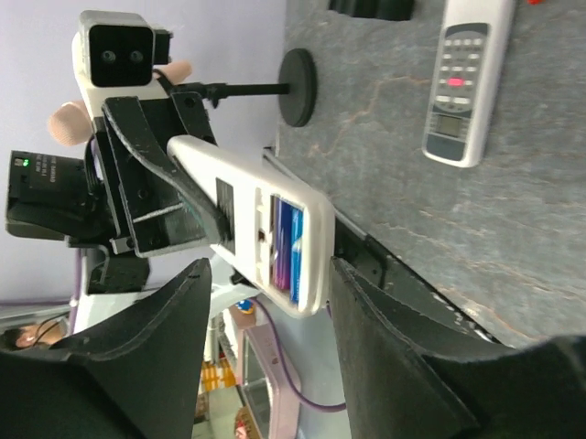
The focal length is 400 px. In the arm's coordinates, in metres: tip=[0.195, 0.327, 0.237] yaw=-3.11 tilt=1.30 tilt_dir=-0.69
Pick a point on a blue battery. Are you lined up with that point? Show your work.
Blue battery: at (298, 215)
Spot straight below the gripper: (297, 262)
Error right in the image: about 0.004 m
Error up in the image: about 0.020 m
Image right, in the arm's axes = (cos(yaw), sin(yaw)) = (cos(-3.11), sin(-3.11)) = (-1.000, -0.032)
Image up, in the arm's axes = (-sin(yaw), cos(yaw)) = (0.032, -1.000)
Move = error right * image right + error up * image up = 0.004 * (-1.000, -0.032) + 0.020 * (0.032, -1.000) = (-0.003, -0.020) m
Goal = tip + move = (0.195, 0.327) + (-0.003, -0.020) = (0.192, 0.307) m
Distance to move = sqrt((-0.003)^2 + (-0.020)^2) = 0.02022 m
Lined up (within 0.02 m)? 0.02022 >= 0.02, so no
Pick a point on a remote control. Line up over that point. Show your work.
Remote control: at (478, 20)
Spot straight below the gripper: (297, 262)
Error right in the image: about -0.102 m (as if seen from straight overhead; perspective puts the point's pixel right of the landing spot)
Error up in the image: about 0.133 m
Image right, in the arm's axes = (cos(yaw), sin(yaw)) = (cos(-3.11), sin(-3.11)) = (-1.000, -0.032)
Image up, in the arm's axes = (-sin(yaw), cos(yaw)) = (0.032, -1.000)
Move = error right * image right + error up * image up = -0.102 * (-1.000, -0.032) + 0.133 * (0.032, -1.000) = (0.106, -0.130) m
Goal = tip + move = (0.195, 0.327) + (0.106, -0.130) = (0.301, 0.197) m
Distance to move = sqrt(0.106^2 + (-0.130)^2) = 0.168 m
Lined up before moving (within 0.02 m)? 0.168 >= 0.02, so no
